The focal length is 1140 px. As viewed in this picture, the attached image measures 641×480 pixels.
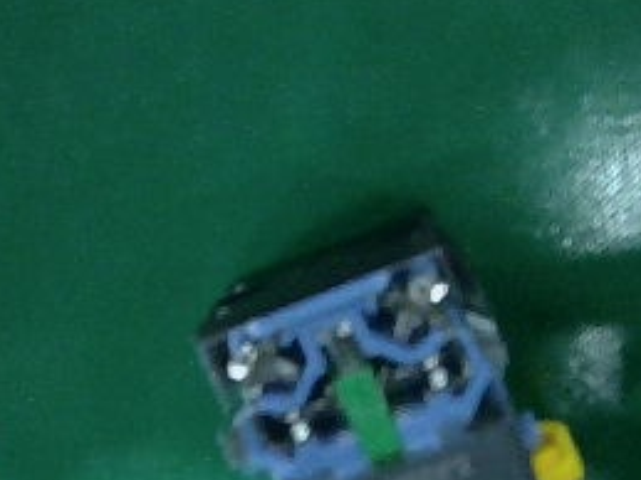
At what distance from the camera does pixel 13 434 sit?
18.1cm

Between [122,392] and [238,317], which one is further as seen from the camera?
[122,392]

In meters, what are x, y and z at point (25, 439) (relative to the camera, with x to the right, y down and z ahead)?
(-0.046, 0.031, 0.181)

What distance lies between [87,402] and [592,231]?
8.2cm

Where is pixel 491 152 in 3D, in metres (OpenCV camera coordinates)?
(0.025, -0.013, 0.169)

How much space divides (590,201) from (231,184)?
0.175 ft

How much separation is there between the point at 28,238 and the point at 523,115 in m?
0.077

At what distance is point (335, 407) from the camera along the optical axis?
0.159m

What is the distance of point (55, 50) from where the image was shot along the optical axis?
16.7cm

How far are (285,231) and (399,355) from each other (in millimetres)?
30

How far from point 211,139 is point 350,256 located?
0.028 m

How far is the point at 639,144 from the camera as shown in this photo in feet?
0.544

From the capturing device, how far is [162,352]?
178mm

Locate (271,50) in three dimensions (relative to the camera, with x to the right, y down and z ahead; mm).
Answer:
(-7, -28, 168)

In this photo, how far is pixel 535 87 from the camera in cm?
16.6

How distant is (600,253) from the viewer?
170 mm

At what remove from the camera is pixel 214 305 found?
0.554 feet

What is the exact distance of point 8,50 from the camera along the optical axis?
167 millimetres

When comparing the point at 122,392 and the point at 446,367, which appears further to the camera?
the point at 122,392

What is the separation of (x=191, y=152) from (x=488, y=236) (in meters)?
0.046
